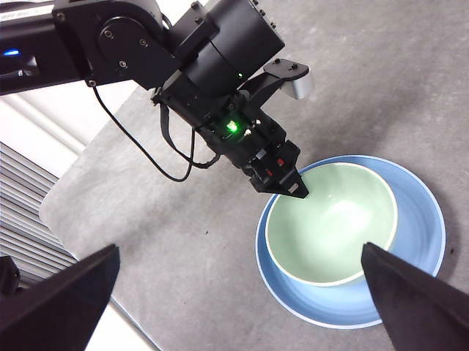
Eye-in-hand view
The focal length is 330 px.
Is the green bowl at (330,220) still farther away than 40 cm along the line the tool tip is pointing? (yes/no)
no
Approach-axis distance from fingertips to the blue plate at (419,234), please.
~19.0 cm
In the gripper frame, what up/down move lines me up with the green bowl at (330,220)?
down 11.7 cm
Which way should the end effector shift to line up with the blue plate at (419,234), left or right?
right
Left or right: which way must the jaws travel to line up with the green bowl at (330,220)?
right
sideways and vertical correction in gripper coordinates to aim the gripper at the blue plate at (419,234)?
right 18.3 cm, then down 10.8 cm
